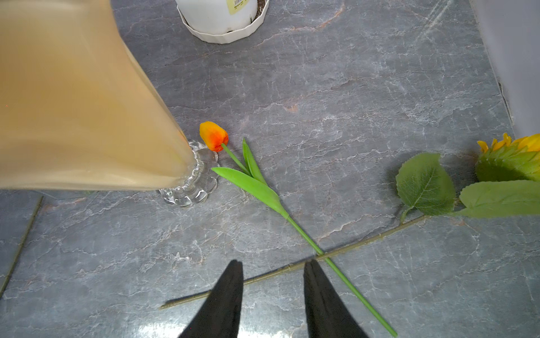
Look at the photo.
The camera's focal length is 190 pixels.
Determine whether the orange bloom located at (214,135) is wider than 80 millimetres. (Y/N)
N.
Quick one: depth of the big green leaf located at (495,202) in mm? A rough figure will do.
Around 202 millimetres.
